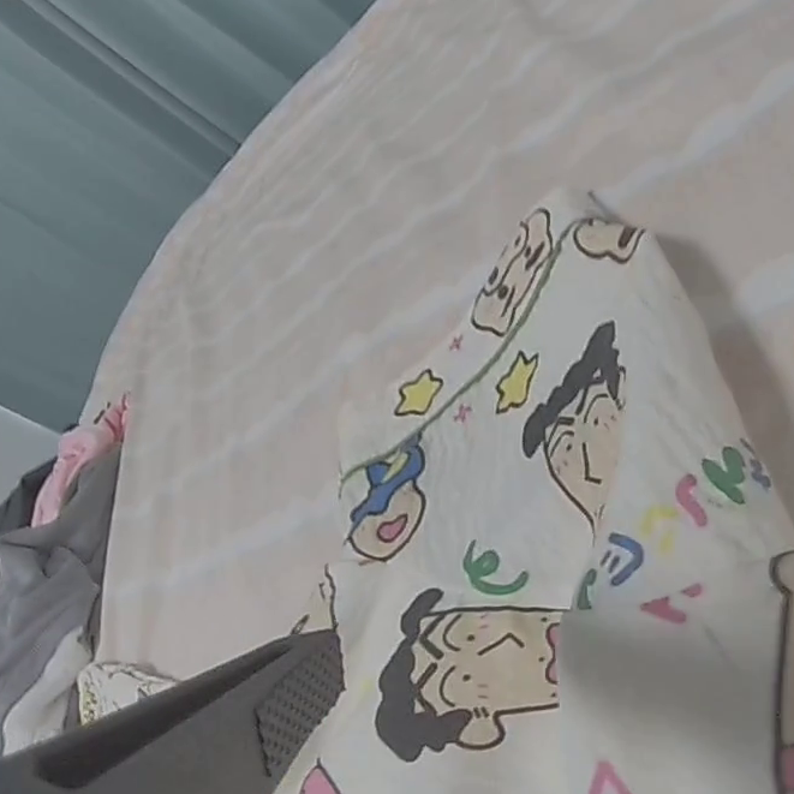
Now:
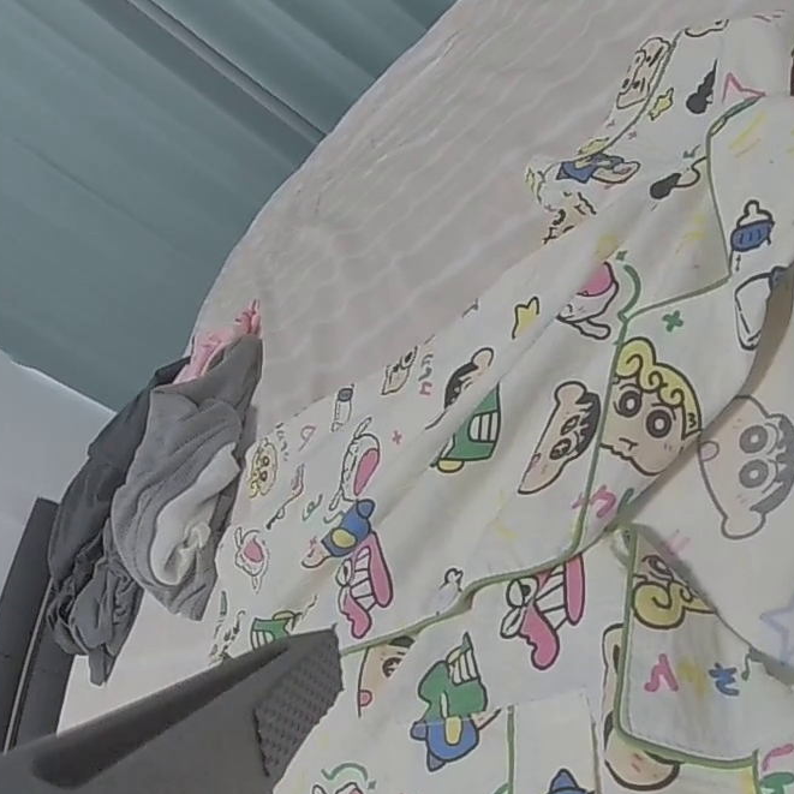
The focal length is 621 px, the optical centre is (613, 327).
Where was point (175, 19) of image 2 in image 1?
[77, 18]
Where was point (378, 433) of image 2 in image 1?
hidden
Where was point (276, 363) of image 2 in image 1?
[128, 513]
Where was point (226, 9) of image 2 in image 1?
[131, 6]
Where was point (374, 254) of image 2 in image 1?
[216, 408]
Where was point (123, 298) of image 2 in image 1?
[41, 315]
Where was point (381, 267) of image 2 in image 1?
[216, 442]
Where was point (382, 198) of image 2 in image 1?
[243, 305]
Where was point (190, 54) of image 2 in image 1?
[94, 57]
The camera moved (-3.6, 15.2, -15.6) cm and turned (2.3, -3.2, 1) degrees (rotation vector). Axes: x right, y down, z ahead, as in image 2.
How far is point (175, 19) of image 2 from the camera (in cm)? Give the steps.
In image 1: (77, 18)
Lens distortion: too large to triangulate
Depth by eye ≈ 124.5 cm
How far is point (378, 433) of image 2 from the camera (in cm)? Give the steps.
In image 1: hidden, so can't triangulate
Depth by eye ≈ 36.6 cm
